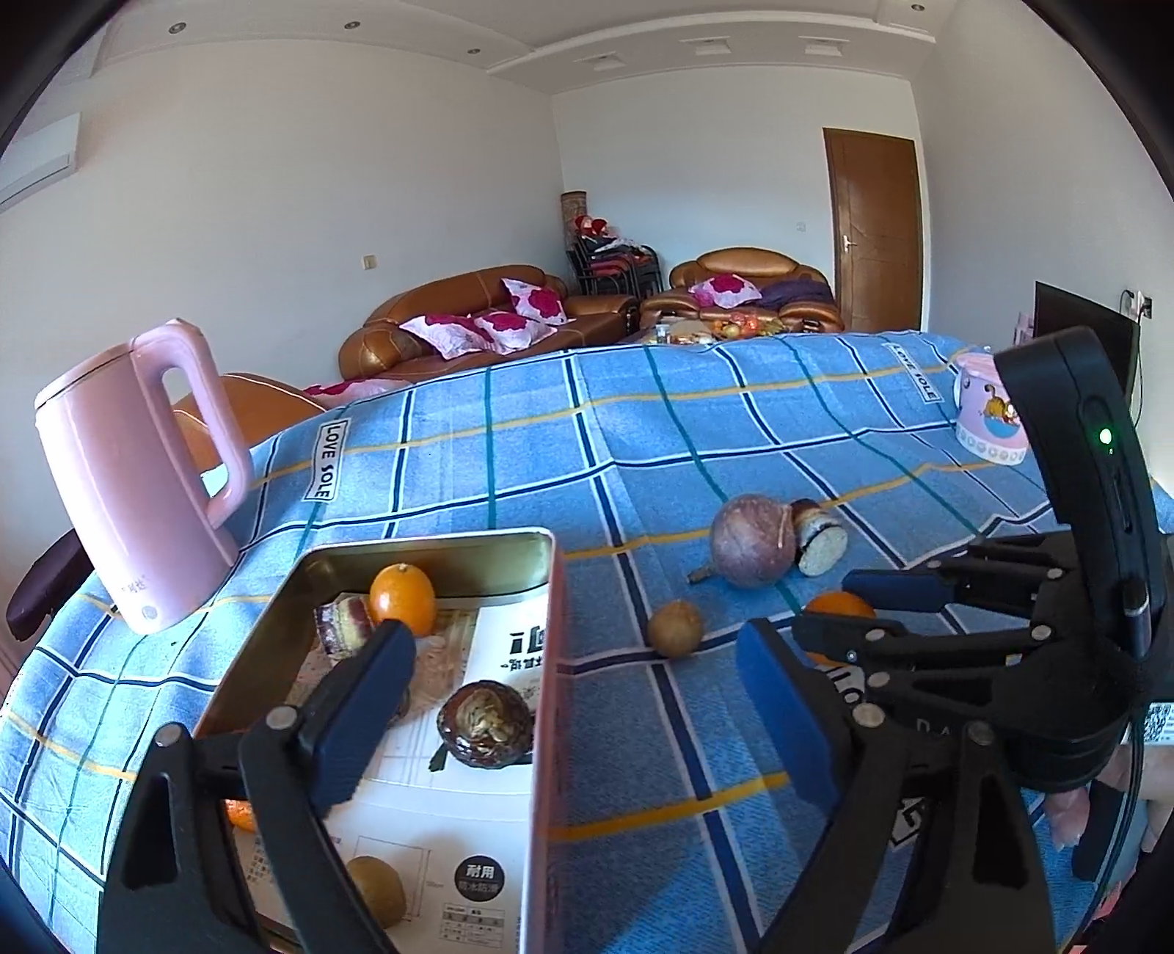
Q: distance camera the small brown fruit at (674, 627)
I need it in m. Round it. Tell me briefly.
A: From the lens, the small brown fruit at (674, 627) is about 0.19 m away.
